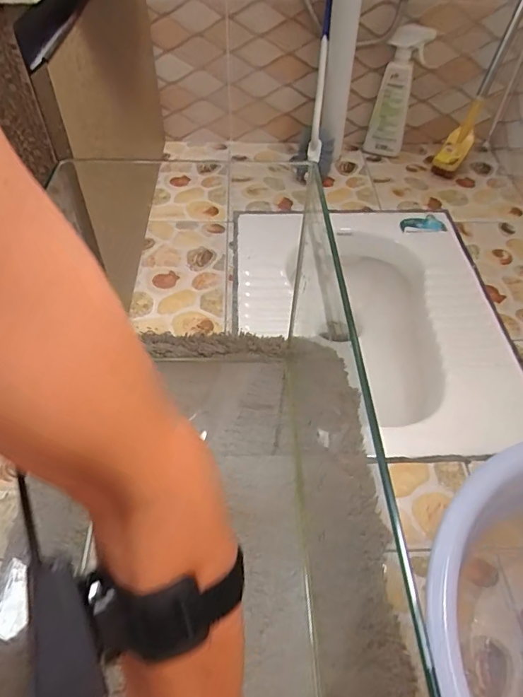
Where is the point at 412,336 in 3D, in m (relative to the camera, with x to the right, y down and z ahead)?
(0.249, -0.019, 0.773)

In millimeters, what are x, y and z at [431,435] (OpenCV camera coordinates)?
(219, 112, 605)

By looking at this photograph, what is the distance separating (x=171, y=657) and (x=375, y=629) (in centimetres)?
29.8

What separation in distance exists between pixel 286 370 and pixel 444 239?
1.454ft

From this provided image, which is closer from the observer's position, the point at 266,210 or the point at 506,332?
the point at 506,332

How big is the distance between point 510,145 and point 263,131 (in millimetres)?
551

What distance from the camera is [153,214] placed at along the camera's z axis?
35.35 inches

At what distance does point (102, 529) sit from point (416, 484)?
424 mm

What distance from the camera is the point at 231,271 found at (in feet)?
2.60

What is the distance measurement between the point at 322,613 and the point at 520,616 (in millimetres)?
204

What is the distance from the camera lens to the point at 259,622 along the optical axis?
45.7 centimetres

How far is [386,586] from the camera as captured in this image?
478mm

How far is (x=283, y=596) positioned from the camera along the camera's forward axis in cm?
46.9

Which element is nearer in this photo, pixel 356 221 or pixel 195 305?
pixel 195 305

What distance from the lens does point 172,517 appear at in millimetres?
223

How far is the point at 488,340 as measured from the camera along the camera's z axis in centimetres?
71.4

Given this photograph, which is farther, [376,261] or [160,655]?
[376,261]

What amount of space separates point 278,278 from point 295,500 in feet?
1.30

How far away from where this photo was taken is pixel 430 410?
2.213 feet

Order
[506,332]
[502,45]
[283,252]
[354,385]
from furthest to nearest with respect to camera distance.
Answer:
[502,45] → [283,252] → [506,332] → [354,385]

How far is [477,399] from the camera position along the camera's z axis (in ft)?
2.14

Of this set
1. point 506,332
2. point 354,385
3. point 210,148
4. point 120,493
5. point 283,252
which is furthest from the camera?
point 210,148

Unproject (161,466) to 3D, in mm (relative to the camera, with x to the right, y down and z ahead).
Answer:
(-46, 54, 217)
